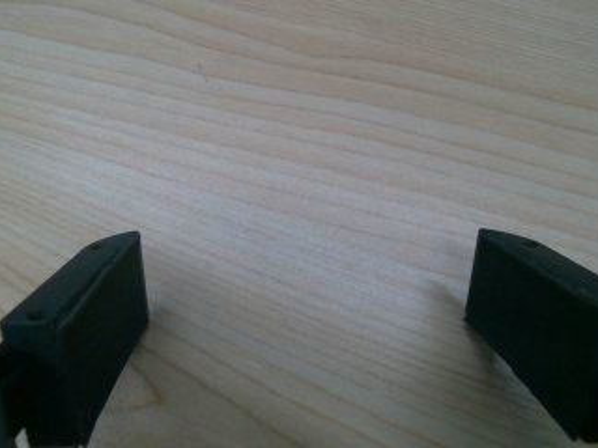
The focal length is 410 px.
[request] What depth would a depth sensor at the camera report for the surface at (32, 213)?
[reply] 11.1cm.
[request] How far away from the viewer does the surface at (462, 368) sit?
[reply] 9.8cm.
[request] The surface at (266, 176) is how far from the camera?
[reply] 12.2cm.
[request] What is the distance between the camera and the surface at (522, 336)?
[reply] 7.6cm.
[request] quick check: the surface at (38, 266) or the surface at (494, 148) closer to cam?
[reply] The surface at (38, 266).
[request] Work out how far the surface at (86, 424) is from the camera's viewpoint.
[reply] 6.1cm.
